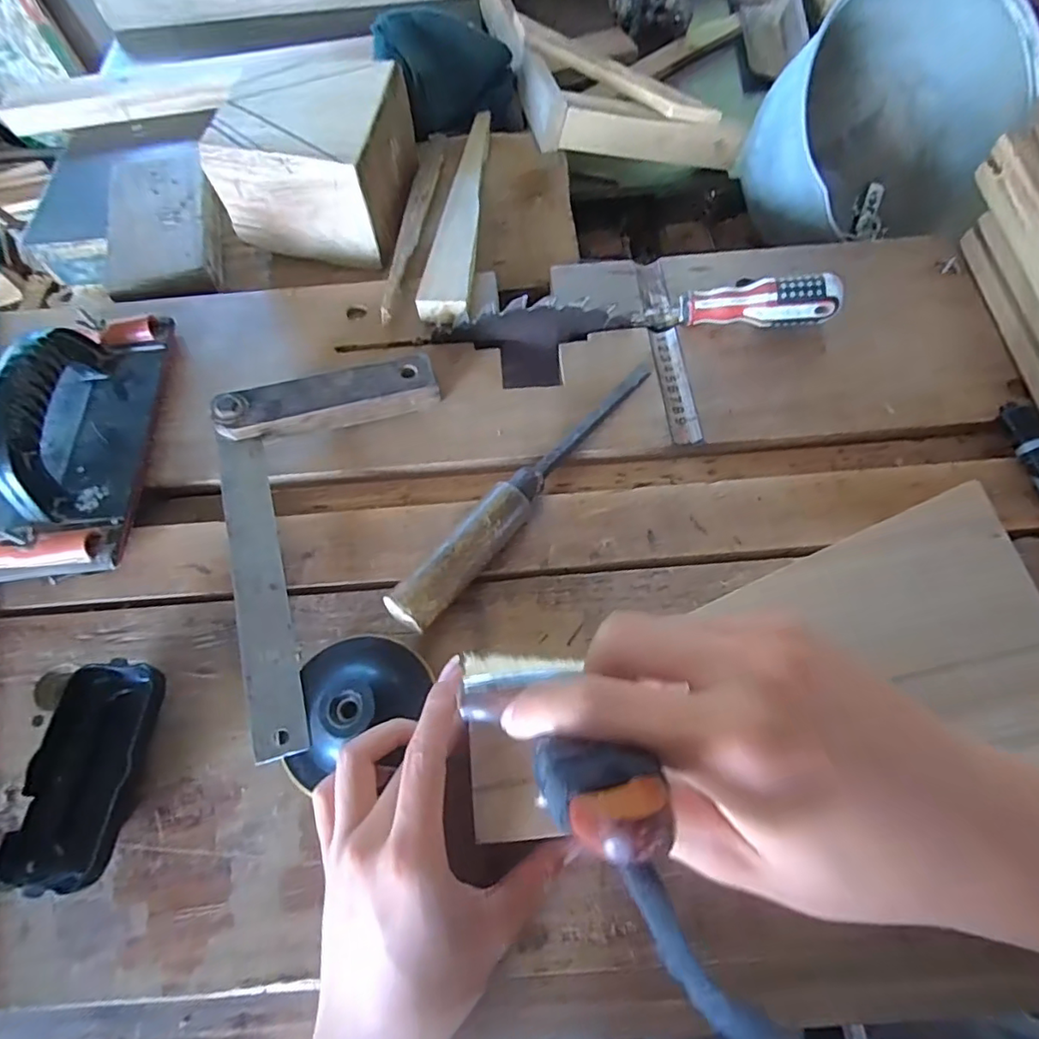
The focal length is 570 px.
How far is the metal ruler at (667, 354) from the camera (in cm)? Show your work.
Endpoints: (647, 264), (688, 446)
Real size ≈ 14.5 cm
Apparent size = √((688 − 647)² + (446 − 264)²) = 187 px
Distance from the camera = focal length × real size ÷ apparent size = 570 × 14.5 ÷ 187 = 44.2 cm
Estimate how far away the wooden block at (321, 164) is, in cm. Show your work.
Endpoints: (200, 164), (417, 164)
Real size ≈ 19.8 cm
Apparent size = 417 − 200 = 217 px
Distance from the camera = focal length × real size ÷ apparent size = 570 × 19.8 ÷ 217 = 52.0 cm
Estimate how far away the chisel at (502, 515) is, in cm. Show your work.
Endpoints: (649, 369), (397, 621)
Real size ≈ 23.5 cm
Apparent size = √((649 − 397)² + (621 − 369)²) = 356 px
Distance from the camera = focal length × real size ÷ apparent size = 570 × 23.5 ÷ 356 = 37.6 cm
